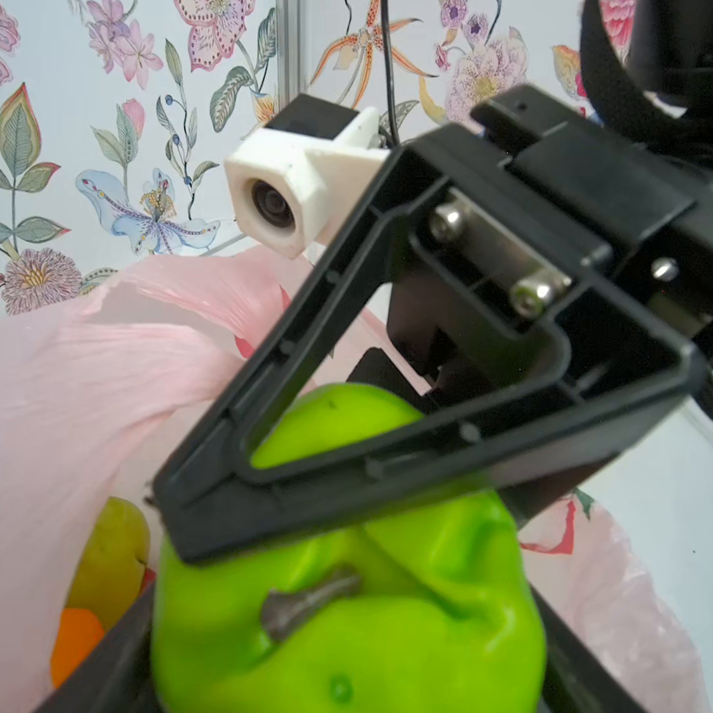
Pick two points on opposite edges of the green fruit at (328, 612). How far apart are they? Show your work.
True size ~ 5.7 cm
Endpoints: (155, 612), (537, 612)
Size in pixels = 537 - 155 = 382 px
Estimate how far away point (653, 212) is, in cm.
7.0
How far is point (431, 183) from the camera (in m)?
0.081
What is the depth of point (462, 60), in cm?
60.9
